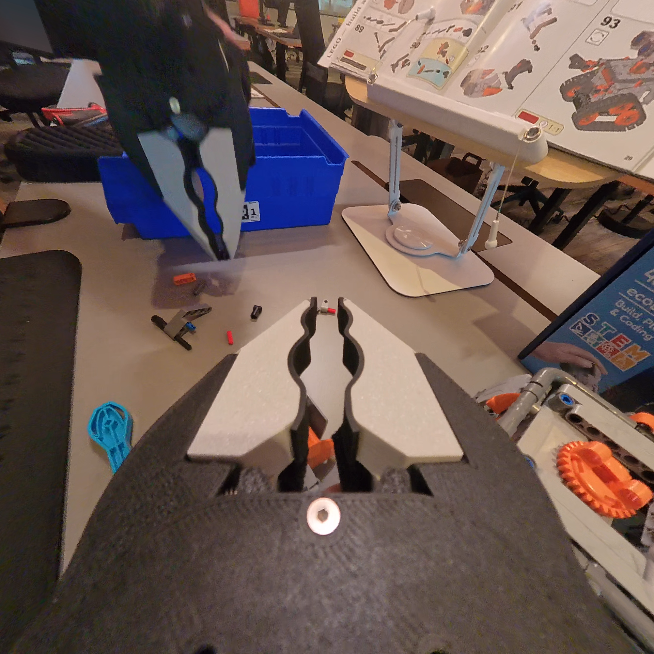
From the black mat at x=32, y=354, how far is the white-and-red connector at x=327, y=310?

26.0 cm

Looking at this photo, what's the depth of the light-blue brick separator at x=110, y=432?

20.6 cm

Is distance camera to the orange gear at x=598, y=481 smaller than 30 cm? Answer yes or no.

yes

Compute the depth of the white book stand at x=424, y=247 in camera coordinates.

40.7 cm

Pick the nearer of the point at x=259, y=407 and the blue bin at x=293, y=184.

the point at x=259, y=407

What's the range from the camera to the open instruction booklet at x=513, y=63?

25.1 cm

